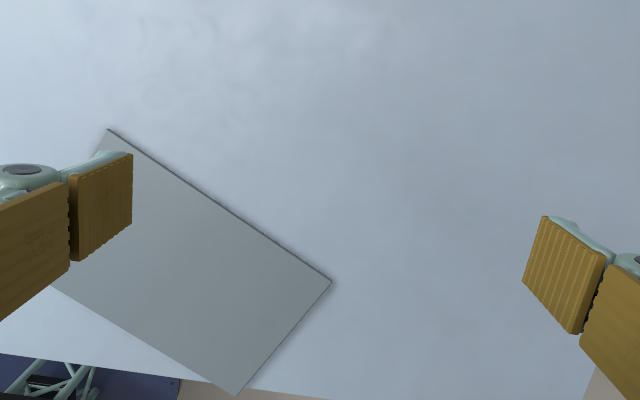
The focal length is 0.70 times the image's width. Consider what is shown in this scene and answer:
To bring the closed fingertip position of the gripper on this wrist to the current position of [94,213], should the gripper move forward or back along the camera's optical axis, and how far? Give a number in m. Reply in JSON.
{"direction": "back", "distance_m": 0.033}

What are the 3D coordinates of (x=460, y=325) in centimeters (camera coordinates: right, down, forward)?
(14.6, 13.1, 47.2)

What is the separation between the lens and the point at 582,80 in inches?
15.52

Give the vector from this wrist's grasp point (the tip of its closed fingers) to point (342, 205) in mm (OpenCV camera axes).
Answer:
(16, -3, 236)

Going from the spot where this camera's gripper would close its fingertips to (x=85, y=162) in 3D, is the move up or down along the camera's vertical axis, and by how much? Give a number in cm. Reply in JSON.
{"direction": "up", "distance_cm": 2.2}

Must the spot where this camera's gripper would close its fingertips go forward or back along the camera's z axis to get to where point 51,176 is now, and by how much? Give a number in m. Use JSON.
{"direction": "back", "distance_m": 0.051}

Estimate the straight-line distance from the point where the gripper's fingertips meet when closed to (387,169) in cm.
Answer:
23.4

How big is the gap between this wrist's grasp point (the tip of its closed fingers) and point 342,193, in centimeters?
23.3

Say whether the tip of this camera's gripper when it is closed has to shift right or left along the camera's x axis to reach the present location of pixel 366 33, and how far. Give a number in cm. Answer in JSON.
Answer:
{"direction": "right", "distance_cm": 3.4}

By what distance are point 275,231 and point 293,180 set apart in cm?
5.5

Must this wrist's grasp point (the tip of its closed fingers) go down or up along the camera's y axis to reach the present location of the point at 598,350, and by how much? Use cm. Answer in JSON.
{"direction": "down", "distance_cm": 4.1}

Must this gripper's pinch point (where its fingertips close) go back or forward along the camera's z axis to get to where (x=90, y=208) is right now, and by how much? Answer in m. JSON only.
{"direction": "back", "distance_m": 0.036}

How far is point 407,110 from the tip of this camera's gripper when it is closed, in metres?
0.236

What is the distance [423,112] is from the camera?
406 mm

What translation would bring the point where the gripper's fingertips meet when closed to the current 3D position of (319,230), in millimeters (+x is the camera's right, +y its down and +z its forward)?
(-6, 22, 244)

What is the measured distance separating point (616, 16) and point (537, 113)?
0.316 ft

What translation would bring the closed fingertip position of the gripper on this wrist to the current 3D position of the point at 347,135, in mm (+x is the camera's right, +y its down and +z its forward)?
(19, -67, 215)

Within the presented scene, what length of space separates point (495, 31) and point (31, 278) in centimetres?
38.0

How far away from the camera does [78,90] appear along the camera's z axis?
1.342ft

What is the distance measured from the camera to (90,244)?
168 mm
